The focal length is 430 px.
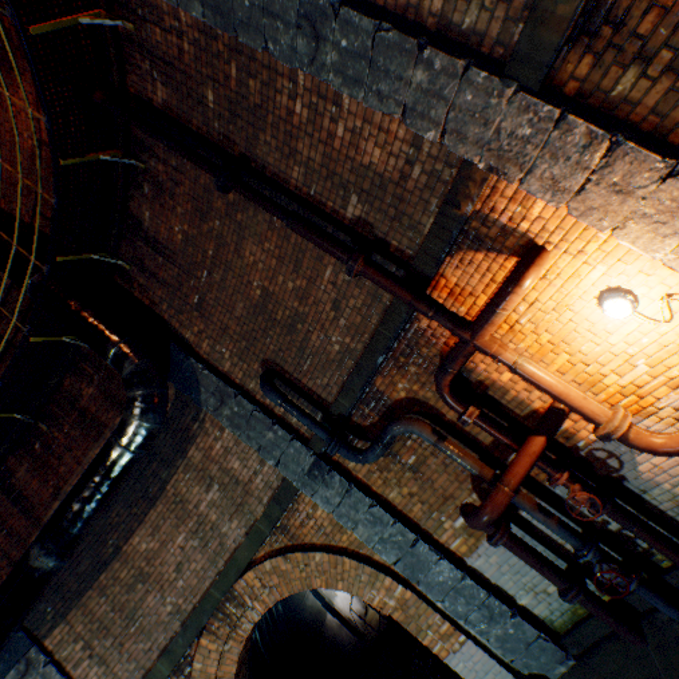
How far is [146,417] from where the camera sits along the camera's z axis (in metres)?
6.24

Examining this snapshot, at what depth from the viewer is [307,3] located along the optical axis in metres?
3.42

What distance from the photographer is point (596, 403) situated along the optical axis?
4.33 meters

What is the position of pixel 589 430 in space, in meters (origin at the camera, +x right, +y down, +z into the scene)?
(2.72, 0.99, 4.90)

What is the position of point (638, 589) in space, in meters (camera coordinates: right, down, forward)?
(3.32, 2.80, 5.10)

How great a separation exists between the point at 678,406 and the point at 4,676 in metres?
10.1

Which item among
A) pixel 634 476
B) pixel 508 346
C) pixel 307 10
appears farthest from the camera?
pixel 634 476

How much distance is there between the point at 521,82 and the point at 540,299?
2039 millimetres

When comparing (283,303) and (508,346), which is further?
(283,303)

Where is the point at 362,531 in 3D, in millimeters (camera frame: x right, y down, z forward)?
(318, 2891, 6603)

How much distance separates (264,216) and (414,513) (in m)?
4.79

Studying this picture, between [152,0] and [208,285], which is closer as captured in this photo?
[152,0]

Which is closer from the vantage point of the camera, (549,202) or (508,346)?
(549,202)

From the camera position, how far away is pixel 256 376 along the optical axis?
6.96 m

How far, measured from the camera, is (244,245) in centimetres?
614

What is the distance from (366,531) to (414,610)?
136 centimetres

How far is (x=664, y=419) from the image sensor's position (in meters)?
4.40

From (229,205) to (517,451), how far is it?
15.8 feet

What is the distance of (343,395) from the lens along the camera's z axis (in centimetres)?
627

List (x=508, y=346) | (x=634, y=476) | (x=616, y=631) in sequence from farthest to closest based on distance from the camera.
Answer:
(x=616, y=631) > (x=634, y=476) > (x=508, y=346)

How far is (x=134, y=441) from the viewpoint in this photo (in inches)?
244

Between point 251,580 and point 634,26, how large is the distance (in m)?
8.06

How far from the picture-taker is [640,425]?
4.57 meters
